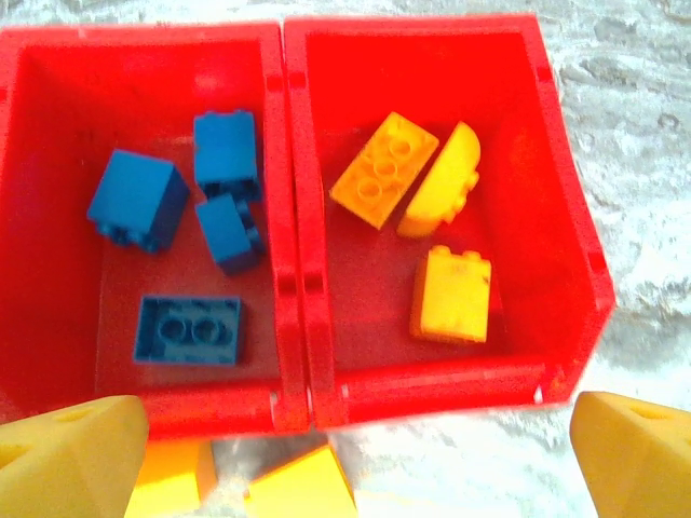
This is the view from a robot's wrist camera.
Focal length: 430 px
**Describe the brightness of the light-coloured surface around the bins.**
very bright, partly washed out

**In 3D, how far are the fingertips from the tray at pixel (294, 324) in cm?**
6.3cm

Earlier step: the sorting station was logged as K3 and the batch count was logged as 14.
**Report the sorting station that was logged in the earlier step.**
K3

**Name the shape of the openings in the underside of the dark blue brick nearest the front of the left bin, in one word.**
round

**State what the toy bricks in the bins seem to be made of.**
plastic

